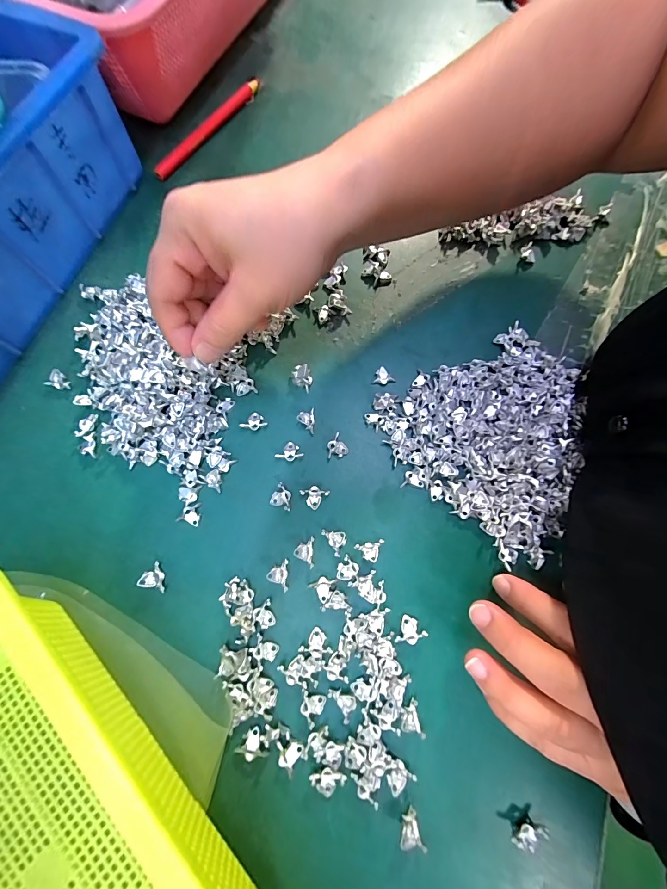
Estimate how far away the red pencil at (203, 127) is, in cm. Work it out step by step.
Opposite edges: (156, 176), (259, 80)
True span across the view ≈ 12.5 cm
Apparent span = √((259 - 156)² + (176 - 80)²) = 141 px
Focal length ≈ 340 px
Distance from the camera = focal length · true span / apparent span = 340 · 12.5 / 141 = 30.1 cm
